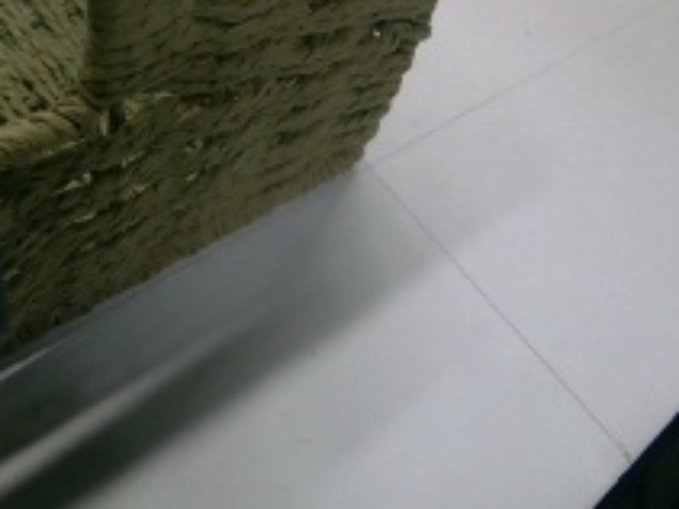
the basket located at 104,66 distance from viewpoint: 0.099 m.
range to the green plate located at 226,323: Can't see any green plate.
